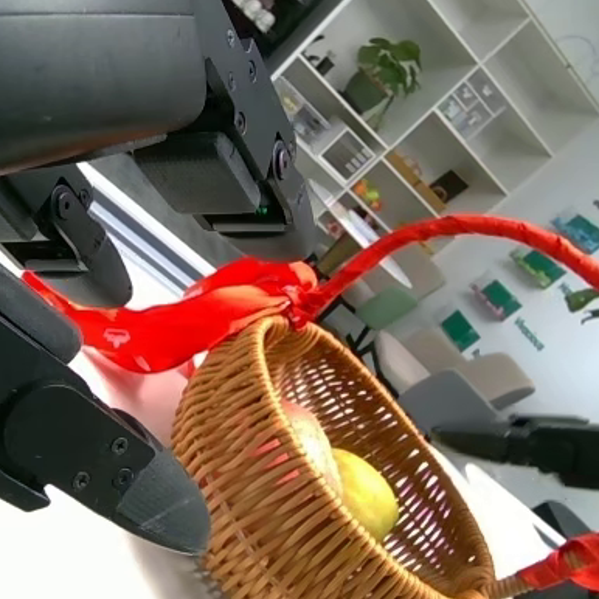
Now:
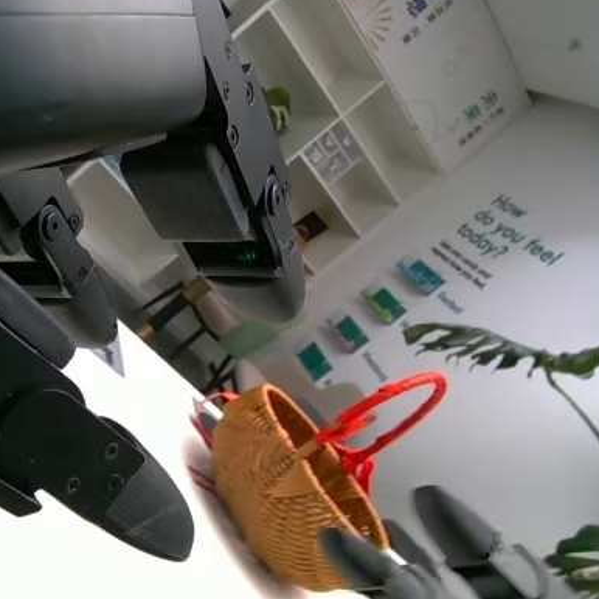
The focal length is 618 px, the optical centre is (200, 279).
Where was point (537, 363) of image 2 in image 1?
out of view
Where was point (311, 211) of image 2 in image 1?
[448, 171]
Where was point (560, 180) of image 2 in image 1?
out of view
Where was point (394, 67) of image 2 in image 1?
[541, 1]
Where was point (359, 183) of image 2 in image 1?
[503, 136]
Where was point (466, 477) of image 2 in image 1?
out of view
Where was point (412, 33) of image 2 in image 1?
out of view
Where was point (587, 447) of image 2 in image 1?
out of view
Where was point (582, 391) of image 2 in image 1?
out of view
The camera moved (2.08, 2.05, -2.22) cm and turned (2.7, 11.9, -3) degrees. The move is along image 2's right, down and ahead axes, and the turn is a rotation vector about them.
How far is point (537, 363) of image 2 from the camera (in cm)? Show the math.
In image 1: out of view, so can't triangulate
Estimated depth ~ 197.4 cm
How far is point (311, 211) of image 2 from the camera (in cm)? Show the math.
In image 1: (448, 171)
Lens distortion: small
With the camera's turn undone = (448, 171) rotated by (-2.7, -11.9, 3) degrees = (312, 215)
Shift in y = 215 - 211 = 4 px, too small to triangulate
Estimated depth ~ 441.5 cm
